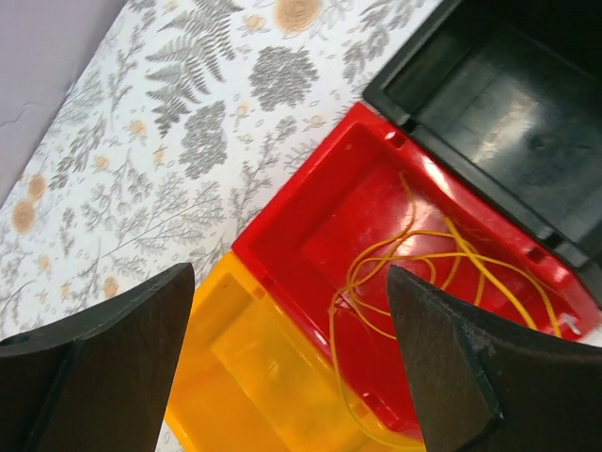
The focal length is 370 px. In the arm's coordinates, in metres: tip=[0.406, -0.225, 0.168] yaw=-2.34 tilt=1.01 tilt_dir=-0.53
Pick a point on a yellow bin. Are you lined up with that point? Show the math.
Yellow bin: pixel (254, 388)
Going straight down, the gripper lands at: (357, 268)
Gap right in the image ~ -0.090 m
Gap up in the image ~ -0.101 m
Image right, in the arm's axes = (cos(yaw), sin(yaw)) = (cos(-2.34), sin(-2.34)) = (-0.696, -0.718)
Image up, in the arm's axes = (-sin(yaw), cos(yaw)) = (0.718, -0.696)
Move = gap right * image right + gap up * image up = -0.090 * (-0.696, -0.718) + (-0.101) * (0.718, -0.696) = (-0.010, 0.135) m
Target = tip + move = (0.406, -0.225) + (-0.010, 0.135) = (0.396, -0.090) m
Distance to move = sqrt((-0.010)**2 + 0.135**2) = 0.135 m
Lined up (within 0.02 m)? 0.135 >= 0.02, so no
